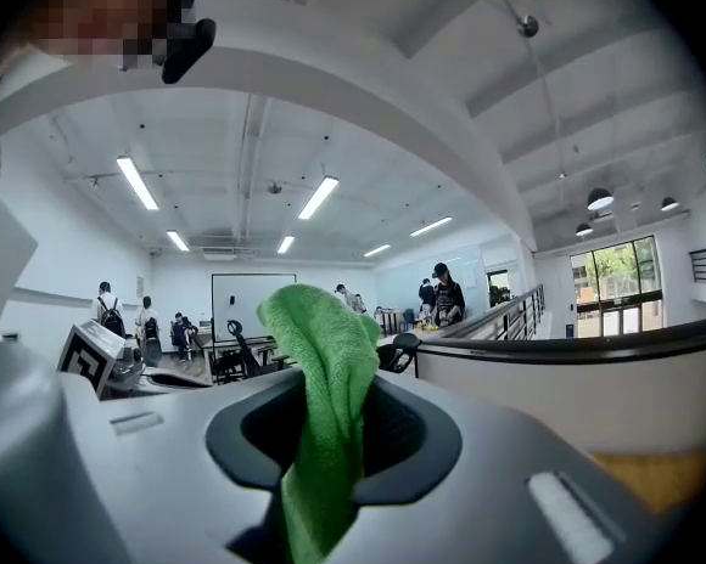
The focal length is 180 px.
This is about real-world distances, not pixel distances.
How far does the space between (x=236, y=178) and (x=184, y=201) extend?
144.5cm

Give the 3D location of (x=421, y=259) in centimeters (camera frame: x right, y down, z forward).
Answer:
(224.3, -73.1, 580.1)

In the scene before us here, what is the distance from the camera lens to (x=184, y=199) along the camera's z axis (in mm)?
2630

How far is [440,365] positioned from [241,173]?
3468 millimetres

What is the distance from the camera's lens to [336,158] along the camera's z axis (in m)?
2.863

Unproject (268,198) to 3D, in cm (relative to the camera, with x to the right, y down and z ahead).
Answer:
(-184.8, -185.4, 359.8)

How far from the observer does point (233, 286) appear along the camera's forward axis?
2.167m

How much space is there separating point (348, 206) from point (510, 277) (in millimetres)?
5011

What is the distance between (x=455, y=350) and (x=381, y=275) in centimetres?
633.1

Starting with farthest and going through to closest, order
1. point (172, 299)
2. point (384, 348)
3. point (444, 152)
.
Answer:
point (172, 299) → point (444, 152) → point (384, 348)

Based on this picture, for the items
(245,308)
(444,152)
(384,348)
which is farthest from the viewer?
(245,308)

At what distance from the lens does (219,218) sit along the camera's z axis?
3653 mm

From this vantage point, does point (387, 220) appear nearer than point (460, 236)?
No

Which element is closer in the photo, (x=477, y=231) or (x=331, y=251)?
(x=477, y=231)

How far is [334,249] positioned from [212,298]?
474.2 cm

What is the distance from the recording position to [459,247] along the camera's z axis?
495.5cm

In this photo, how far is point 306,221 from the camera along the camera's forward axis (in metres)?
4.975

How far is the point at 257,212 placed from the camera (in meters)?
3.994

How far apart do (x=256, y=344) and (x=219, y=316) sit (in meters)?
0.637

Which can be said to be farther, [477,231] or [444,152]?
[477,231]

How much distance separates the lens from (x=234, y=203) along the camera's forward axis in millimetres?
3099

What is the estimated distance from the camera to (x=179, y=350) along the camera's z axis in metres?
3.552

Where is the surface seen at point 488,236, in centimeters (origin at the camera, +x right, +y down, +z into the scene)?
(373.7, -123.9, 438.6)
